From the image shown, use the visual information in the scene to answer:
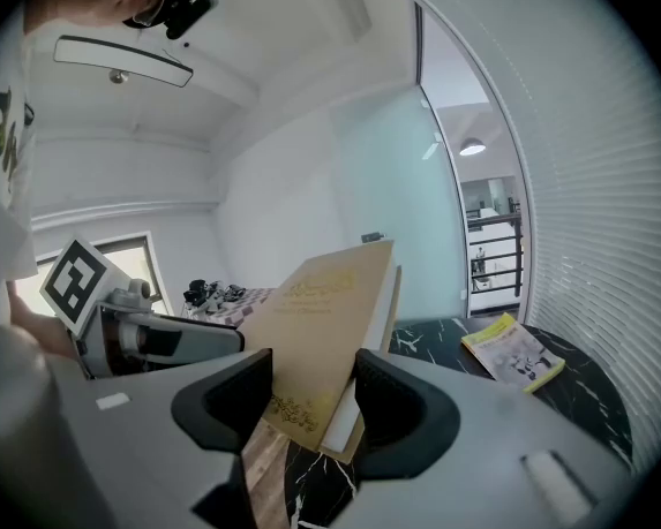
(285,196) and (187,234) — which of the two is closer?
(285,196)

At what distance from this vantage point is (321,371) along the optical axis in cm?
9.8

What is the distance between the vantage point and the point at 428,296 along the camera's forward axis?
153.7 centimetres

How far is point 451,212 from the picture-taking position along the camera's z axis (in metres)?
1.312

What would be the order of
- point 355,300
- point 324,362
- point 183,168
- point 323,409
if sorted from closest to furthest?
point 323,409 → point 324,362 → point 355,300 → point 183,168

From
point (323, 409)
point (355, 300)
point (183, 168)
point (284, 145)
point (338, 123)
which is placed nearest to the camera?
point (323, 409)

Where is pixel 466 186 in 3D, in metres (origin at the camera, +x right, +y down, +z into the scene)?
(1.715, -0.974, 1.780)

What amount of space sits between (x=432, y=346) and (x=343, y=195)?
1.471 metres

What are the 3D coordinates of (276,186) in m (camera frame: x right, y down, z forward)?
(-0.623, -0.920, 1.865)

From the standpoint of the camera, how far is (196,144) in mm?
2016

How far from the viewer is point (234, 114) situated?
6.118ft

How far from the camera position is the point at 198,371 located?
60mm

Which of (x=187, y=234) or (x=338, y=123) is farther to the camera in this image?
(x=187, y=234)

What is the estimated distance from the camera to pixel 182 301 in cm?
187.2

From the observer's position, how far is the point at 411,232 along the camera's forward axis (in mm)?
1468

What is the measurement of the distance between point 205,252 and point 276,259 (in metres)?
1.230

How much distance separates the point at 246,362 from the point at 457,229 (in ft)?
5.680

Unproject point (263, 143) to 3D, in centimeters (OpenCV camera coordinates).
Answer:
(-80.7, -150.9, 180.3)

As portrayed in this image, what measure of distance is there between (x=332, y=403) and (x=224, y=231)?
9.309ft

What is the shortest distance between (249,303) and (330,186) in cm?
130.4

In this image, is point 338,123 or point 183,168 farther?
point 183,168

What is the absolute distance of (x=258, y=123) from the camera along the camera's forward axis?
1.765 m

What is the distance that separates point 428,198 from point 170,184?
3.130 meters
